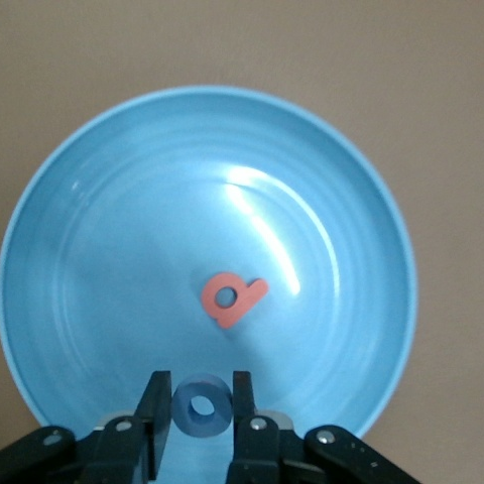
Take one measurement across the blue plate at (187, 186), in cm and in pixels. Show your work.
Real size ~ 19.3 cm
Edge pixels: (0, 262), (412, 260)
Size in pixels = sqrt((412 - 0)**2 + (262 - 260)**2) = 412 px
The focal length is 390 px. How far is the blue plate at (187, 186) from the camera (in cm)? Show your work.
Distance from the camera = focal length * real size / size in pixels = 390 * 19.3 / 412 = 18.3 cm
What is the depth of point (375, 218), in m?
0.193
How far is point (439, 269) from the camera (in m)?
0.211
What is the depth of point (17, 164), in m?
0.207
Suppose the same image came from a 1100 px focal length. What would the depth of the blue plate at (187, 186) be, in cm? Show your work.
Distance from the camera = focal length * real size / size in pixels = 1100 * 19.3 / 412 = 51.5 cm
